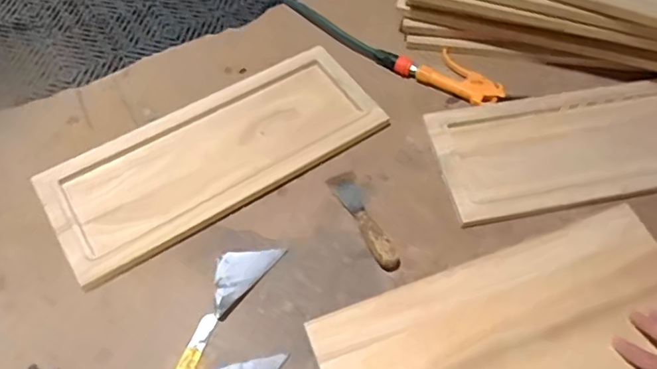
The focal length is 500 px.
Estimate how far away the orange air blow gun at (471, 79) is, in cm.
79.2
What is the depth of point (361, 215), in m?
0.65
